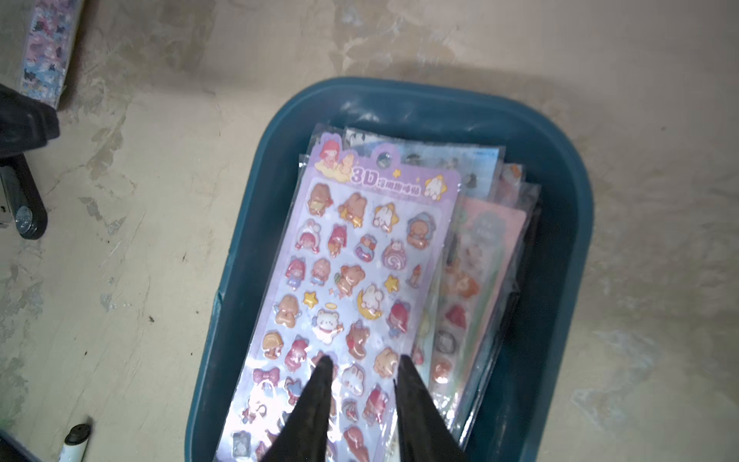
the point at [664, 207] distance to camera - 154 mm.
camera range to the point at [520, 418] - 118 mm.
closer one (the point at [607, 373], the point at [111, 313]) - The point at [607, 373].
estimated 3D distance, the point at [487, 58] to the point at [544, 183] - 107 mm.
deeper object, the point at [544, 183] vs the point at [487, 58] - The point at [487, 58].
d(the point at [197, 101], the point at [664, 207]) - 366 mm.
the point at [520, 418] to the point at [111, 313] dist - 356 mm.
